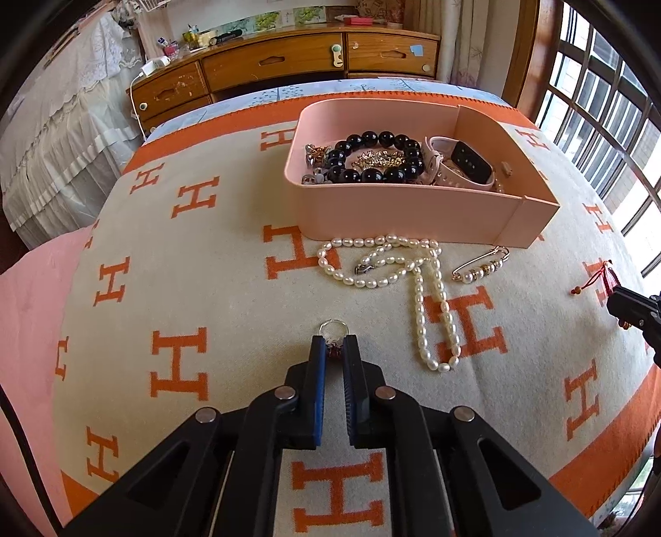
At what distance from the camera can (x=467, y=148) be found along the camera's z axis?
0.170 metres

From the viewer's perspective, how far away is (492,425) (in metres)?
0.100

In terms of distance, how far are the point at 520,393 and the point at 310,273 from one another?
0.149 meters

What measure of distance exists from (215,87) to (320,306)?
38.09 inches

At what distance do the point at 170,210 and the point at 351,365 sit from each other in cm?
20.7

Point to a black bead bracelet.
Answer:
(380,159)

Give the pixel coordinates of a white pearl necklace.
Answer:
(419, 298)

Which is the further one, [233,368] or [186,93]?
[186,93]

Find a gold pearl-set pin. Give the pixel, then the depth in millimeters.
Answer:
[481, 267], 141 millimeters

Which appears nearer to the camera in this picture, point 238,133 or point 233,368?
point 233,368

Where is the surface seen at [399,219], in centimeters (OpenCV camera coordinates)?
(4.1, -3.5, 14.1)

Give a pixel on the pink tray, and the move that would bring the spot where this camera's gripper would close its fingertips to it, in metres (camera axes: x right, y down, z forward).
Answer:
(405, 215), offset (0.044, -0.072, 0.007)

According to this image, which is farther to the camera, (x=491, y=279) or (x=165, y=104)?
(x=165, y=104)

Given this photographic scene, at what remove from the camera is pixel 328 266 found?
0.150 meters

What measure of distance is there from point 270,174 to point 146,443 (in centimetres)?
22.6

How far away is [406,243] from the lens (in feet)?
0.495

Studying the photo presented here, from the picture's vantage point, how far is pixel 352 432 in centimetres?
6.7

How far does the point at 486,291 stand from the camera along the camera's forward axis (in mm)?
137

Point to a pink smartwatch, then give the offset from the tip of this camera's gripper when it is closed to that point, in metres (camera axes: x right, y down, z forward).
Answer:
[467,165], offset (0.118, -0.132, 0.047)

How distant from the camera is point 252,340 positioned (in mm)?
134

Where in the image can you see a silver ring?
(333, 331)

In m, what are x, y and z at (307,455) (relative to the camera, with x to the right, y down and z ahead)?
(-0.010, 0.087, 0.103)

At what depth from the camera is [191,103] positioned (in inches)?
26.84
